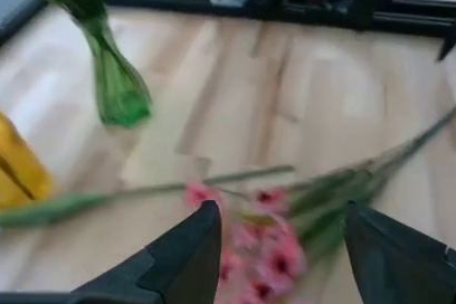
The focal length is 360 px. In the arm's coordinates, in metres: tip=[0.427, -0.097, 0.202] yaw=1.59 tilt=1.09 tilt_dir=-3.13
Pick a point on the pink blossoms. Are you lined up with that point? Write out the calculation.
Pink blossoms: at (266, 257)
Going straight down, the gripper lands: below the picture
Offset right in the picture ≈ 0.003 m
Offset up in the picture ≈ 0.068 m
Picture right, in the arm's axes = (cos(yaw), sin(yaw)) = (cos(1.59), sin(1.59)) = (-0.019, 1.000)
Picture up, in the arm's axes = (-sin(yaw), cos(yaw)) = (-1.000, -0.019)
Move = offset right × picture right + offset up × picture up = 0.003 × (-0.019, 1.000) + 0.068 × (-1.000, -0.019) = (-0.068, 0.002) m
New position = tip + move = (0.427, -0.097) + (-0.068, 0.002) = (0.359, -0.095) m
Distance to move = √((-0.068)² + 0.002²) = 0.068 m
Lined up (within 0.02 m)? 0.068 ≥ 0.02, so no
